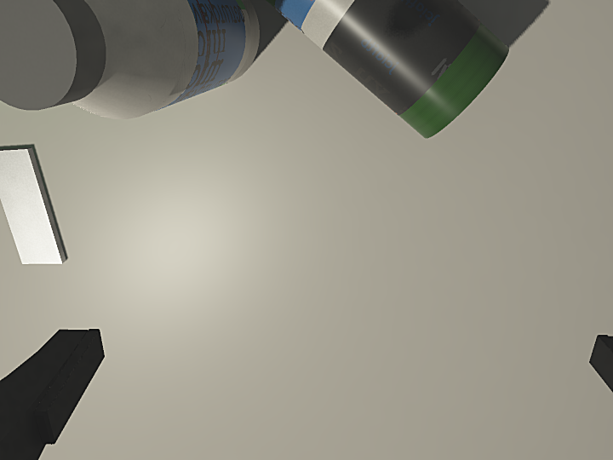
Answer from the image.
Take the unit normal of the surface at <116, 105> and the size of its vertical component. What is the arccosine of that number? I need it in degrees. About 66°
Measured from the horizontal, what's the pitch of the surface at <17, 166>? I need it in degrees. About 0°
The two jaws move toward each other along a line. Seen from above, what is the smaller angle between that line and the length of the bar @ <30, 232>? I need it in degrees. About 84°
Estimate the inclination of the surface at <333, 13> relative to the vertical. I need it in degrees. About 68°
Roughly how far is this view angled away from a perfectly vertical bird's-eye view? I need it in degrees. About 25°
